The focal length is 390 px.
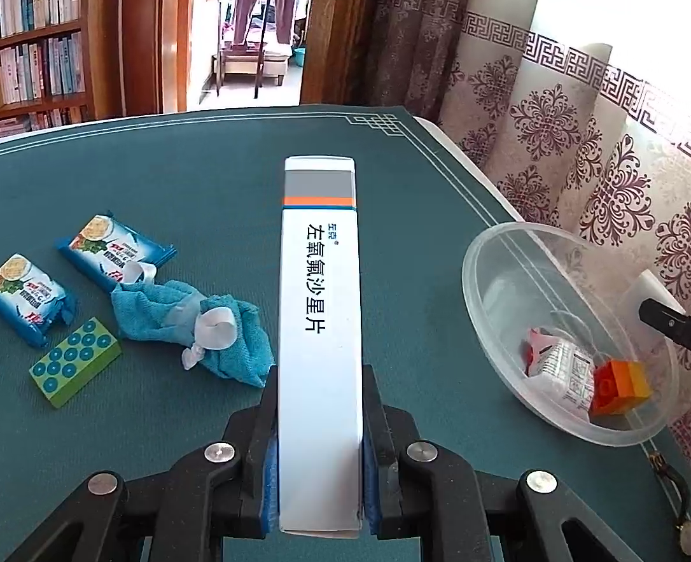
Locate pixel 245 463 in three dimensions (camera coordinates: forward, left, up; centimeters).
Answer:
(7.4, 2.0, -3.8)

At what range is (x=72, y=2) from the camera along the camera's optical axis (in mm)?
732

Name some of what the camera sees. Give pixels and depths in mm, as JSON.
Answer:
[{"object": "white medicine box", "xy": [321, 305], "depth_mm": 100}, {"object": "small red-and-white packet", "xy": [558, 363], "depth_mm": 241}]

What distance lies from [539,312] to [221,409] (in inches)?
10.54

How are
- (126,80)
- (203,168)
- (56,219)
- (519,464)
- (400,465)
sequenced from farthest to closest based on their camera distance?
(126,80)
(203,168)
(56,219)
(519,464)
(400,465)

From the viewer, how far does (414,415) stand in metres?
0.23

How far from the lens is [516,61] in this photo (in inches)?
26.08

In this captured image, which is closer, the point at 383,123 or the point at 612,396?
the point at 612,396

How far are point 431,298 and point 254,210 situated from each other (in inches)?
6.84

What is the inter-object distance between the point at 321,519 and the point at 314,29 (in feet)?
2.10

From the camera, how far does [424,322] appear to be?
287 mm

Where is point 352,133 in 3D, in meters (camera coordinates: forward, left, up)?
(0.491, -0.010, 0.194)

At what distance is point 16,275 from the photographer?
0.21 m

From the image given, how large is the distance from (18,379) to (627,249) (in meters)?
0.59

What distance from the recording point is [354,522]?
3.16 inches

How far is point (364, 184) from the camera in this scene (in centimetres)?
40.6

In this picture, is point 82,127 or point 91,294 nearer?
point 91,294

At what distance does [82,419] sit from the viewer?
0.18 metres
